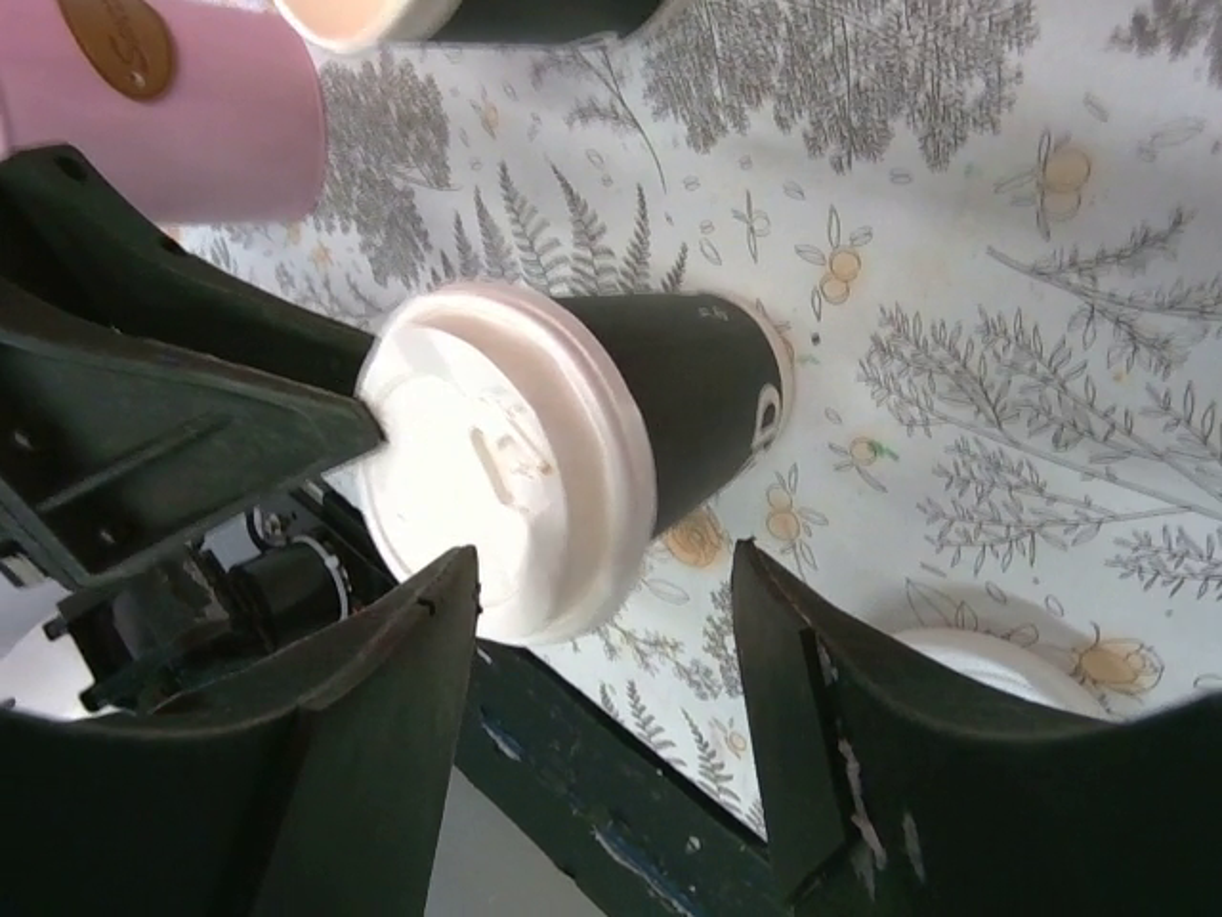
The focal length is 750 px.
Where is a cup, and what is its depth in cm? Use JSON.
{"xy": [558, 428], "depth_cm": 15.1}
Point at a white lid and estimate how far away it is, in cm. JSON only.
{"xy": [982, 658], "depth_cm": 21.1}
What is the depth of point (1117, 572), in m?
0.200
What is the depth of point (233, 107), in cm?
34.4
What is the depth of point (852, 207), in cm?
22.0
